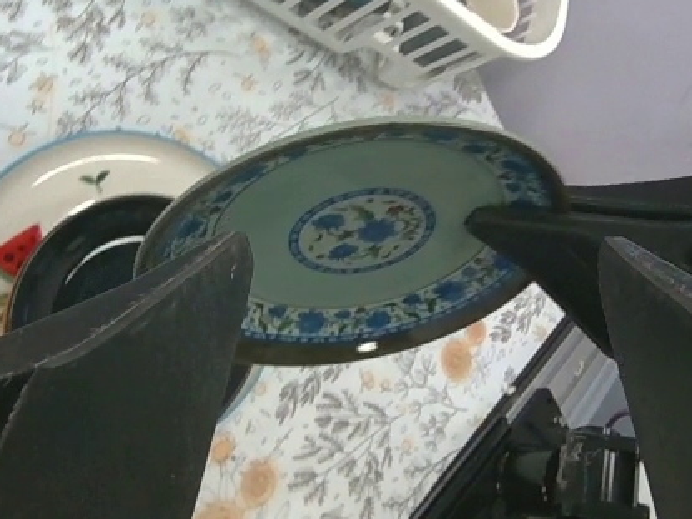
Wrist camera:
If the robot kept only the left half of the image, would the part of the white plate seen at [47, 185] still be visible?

yes

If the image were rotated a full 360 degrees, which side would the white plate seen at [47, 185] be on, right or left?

left

